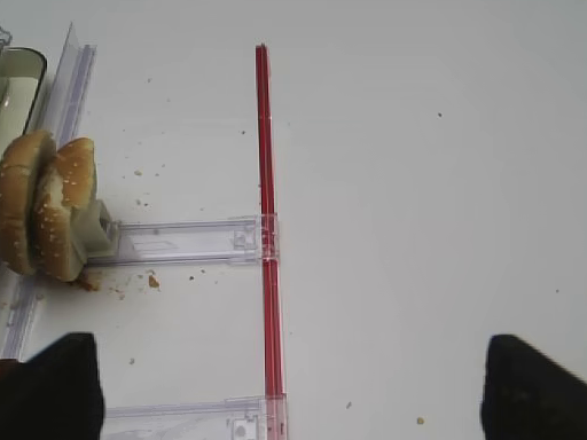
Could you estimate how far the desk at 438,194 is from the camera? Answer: approximately 17.1 in
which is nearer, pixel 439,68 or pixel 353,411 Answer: pixel 353,411
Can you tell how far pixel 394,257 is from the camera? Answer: approximately 15.7 in
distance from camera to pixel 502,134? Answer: approximately 18.6 in
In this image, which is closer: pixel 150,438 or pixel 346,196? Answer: pixel 150,438
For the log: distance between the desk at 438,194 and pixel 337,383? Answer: approximately 6.8 in
